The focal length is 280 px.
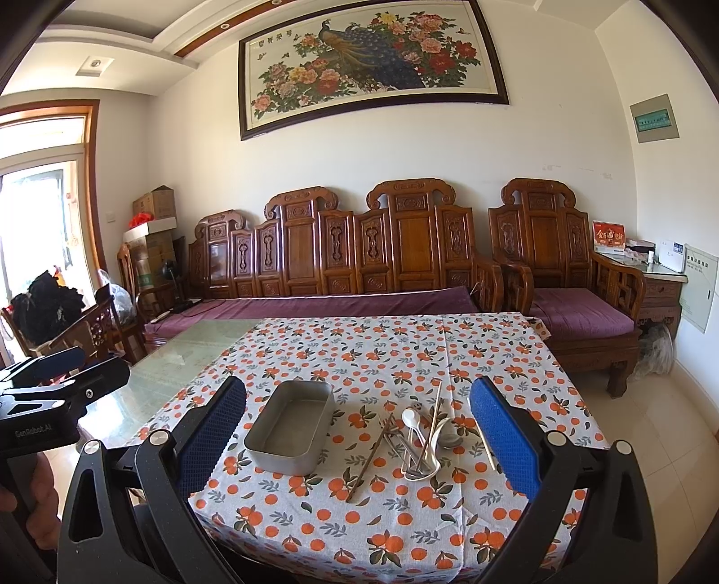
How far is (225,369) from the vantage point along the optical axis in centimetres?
73.6

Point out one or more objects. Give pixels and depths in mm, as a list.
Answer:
- orange-print cloth [396, 351]: 750 mm
- white spoon [410, 418]: 466 mm
- armchair [571, 310]: 979 mm
- empty grey metal tray [291, 428]: 501 mm

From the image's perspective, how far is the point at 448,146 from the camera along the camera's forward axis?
138.4 centimetres

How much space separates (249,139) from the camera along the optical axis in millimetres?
1620

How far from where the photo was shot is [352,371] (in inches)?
26.90

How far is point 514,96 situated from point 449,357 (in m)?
1.660

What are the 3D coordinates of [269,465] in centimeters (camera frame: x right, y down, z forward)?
(-14.7, 26.9, 38.6)

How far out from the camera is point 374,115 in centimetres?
141.2

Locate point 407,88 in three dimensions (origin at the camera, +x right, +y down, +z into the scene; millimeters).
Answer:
(300, -1299, 1289)

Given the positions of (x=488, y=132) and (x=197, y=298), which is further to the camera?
(x=197, y=298)

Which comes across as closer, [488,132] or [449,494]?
[449,494]

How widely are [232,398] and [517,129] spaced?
186.7cm

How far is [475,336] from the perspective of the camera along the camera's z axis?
76.4cm

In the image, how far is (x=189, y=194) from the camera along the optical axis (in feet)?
6.118

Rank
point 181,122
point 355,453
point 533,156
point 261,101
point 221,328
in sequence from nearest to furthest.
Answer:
point 355,453, point 221,328, point 533,156, point 261,101, point 181,122

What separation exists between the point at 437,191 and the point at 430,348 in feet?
3.559

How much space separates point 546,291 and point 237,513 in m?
1.587

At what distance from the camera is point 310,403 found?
0.569 meters
